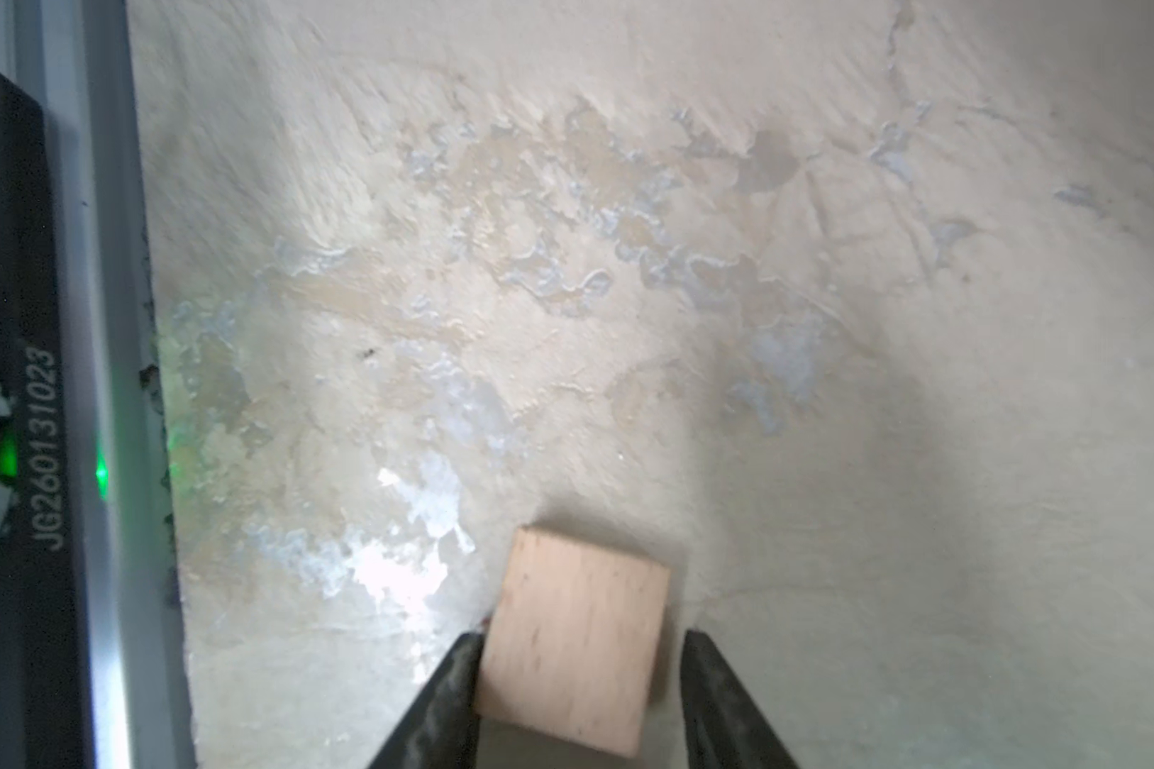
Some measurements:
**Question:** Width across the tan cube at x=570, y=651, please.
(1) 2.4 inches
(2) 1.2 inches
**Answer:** 2

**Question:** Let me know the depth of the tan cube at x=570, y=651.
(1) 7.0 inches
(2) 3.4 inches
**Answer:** 2

